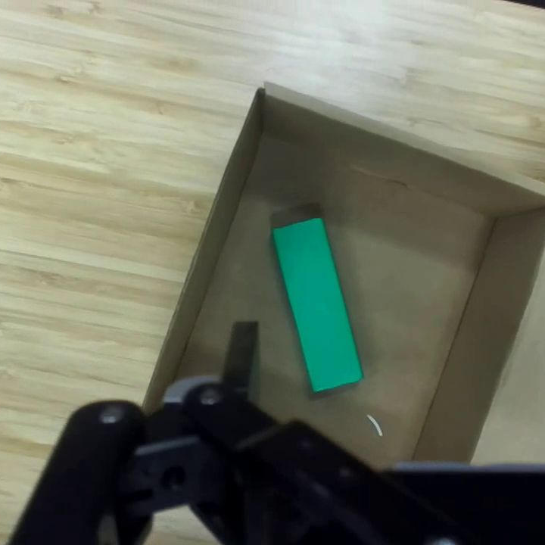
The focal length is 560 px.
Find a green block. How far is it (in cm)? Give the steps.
Pixel: (307, 267)
Edges: (296, 222), (338, 386)
Apparent size = √((338 - 296)² + (386 - 222)²) = 169 px
Real size ≈ 9.0 cm
Depth = focal length × real size / apparent size = 560 × 9.0 / 169 = 29.8 cm
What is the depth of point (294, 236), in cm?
29.3
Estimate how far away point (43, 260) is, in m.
0.303
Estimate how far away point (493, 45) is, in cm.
31.8
